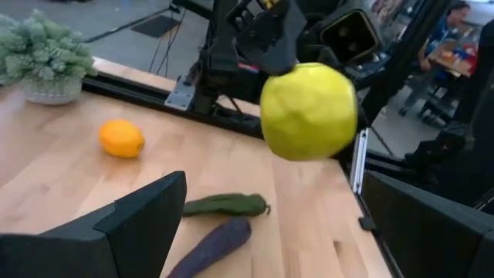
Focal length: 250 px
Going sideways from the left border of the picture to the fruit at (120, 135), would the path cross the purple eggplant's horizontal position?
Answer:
no
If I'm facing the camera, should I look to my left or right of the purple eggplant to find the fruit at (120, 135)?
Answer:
right
